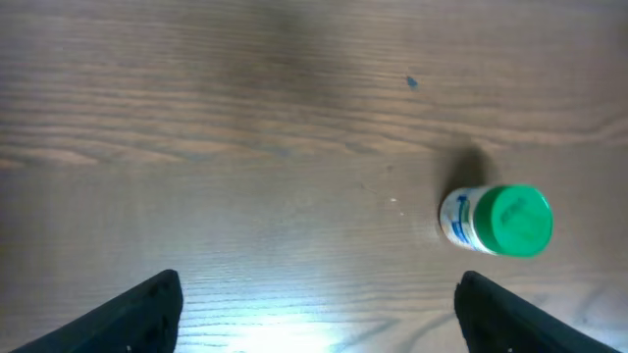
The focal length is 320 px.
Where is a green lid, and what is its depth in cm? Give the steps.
Pixel: (513, 219)
Edges: (474, 221), (552, 221)
Size in the image = 552 - 474 = 78 px
Actual size ≈ 6.9 cm
Distance = focal length × actual size / size in the image = 320 × 6.9 / 78 = 28.3 cm
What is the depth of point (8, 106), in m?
0.284
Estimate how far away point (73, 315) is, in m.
0.280
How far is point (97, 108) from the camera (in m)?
0.298
